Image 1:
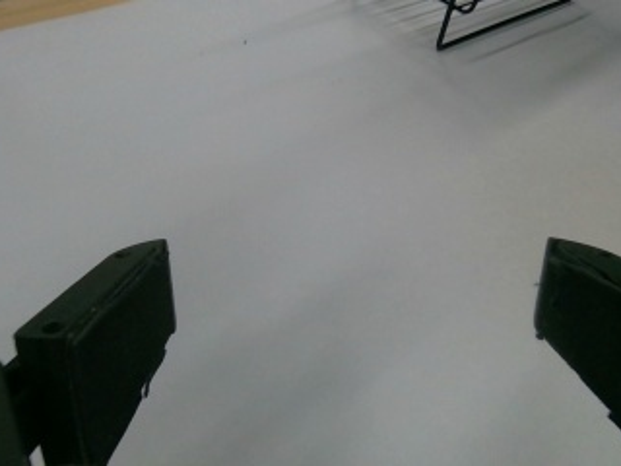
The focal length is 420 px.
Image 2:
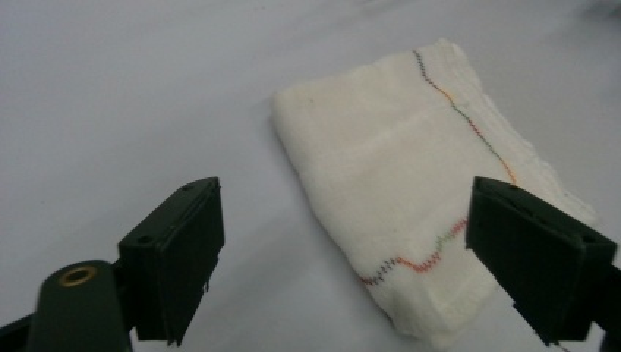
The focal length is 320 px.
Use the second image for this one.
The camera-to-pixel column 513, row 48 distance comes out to 25.8 cm.
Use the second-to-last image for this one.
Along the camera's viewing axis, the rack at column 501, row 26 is 36.7 cm out.
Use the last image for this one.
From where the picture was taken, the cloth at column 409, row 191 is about 15.9 cm away.
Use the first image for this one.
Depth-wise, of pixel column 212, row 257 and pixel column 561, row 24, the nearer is pixel column 212, row 257.
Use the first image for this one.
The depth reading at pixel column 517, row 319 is 18.9 cm.
